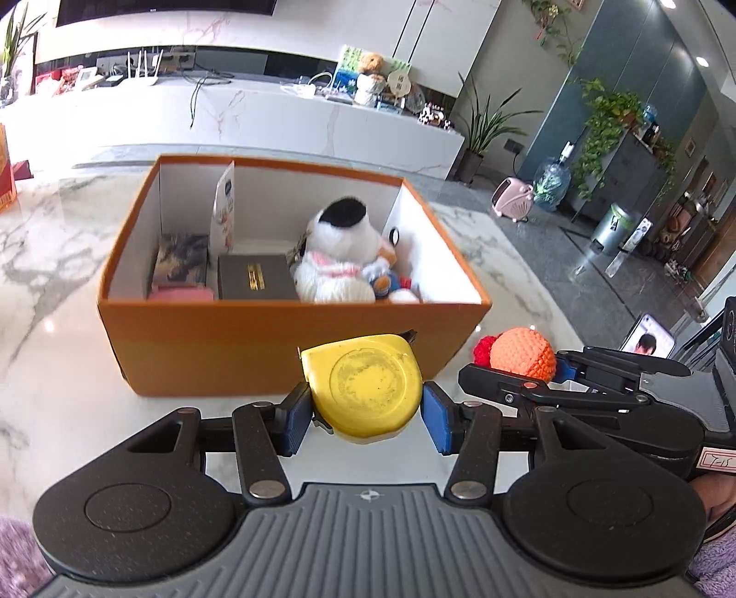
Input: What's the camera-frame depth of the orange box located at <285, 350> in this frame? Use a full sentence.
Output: Seen from the camera, the orange box located at <285, 350> lies at a depth of 24.1 cm.
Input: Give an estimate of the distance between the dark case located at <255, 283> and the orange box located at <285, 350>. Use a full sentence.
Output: Measured point to point, the dark case located at <255, 283> and the orange box located at <285, 350> are 10.9 cm apart.
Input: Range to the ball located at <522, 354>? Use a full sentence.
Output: The range from the camera to the ball located at <522, 354> is 18.4 cm.
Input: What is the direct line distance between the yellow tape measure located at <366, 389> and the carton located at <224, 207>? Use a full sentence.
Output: The yellow tape measure located at <366, 389> and the carton located at <224, 207> sit about 26.4 cm from each other.
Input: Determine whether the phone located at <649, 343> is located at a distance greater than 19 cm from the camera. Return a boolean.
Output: True
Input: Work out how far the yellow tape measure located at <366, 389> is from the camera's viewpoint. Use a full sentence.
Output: The camera sees the yellow tape measure located at <366, 389> at a depth of 13.9 cm.
